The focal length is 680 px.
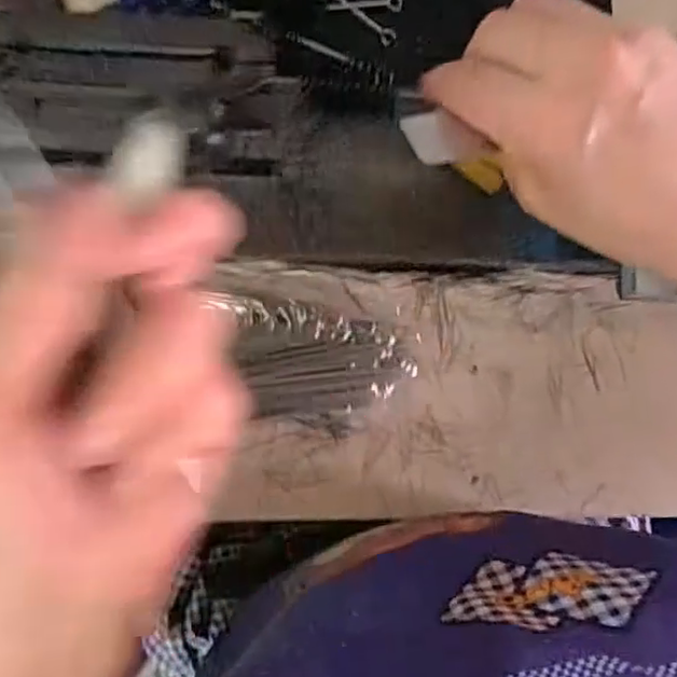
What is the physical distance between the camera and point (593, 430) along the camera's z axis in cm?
44.8

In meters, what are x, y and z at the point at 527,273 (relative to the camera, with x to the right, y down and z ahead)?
(0.127, -0.042, 0.453)

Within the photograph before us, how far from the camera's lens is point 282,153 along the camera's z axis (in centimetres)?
39.2

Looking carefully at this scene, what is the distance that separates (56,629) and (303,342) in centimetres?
23.4

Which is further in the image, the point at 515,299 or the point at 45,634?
the point at 515,299

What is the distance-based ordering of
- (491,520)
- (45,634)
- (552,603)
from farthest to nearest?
1. (491,520)
2. (552,603)
3. (45,634)

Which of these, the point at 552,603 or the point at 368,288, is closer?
the point at 552,603

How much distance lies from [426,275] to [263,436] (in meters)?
0.146

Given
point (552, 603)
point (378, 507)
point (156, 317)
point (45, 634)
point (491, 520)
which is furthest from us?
point (378, 507)

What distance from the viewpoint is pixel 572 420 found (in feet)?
1.465

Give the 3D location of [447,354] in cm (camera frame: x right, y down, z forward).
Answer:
(7.2, 1.2, 44.0)

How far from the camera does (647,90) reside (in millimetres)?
226

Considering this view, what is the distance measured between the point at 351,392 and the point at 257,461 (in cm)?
7.3

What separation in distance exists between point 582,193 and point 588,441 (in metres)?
0.250

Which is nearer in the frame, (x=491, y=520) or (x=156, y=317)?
(x=156, y=317)

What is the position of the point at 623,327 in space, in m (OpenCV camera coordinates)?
(0.191, -0.006, 0.452)

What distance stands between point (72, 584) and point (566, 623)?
16.9cm

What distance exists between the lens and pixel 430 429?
1.431 ft

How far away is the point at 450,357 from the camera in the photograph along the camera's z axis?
1.445 feet

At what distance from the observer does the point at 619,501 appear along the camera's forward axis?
0.454 m

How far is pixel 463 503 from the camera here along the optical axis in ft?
1.417

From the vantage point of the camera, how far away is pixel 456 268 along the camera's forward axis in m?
0.441

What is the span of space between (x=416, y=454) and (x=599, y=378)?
5.27 inches
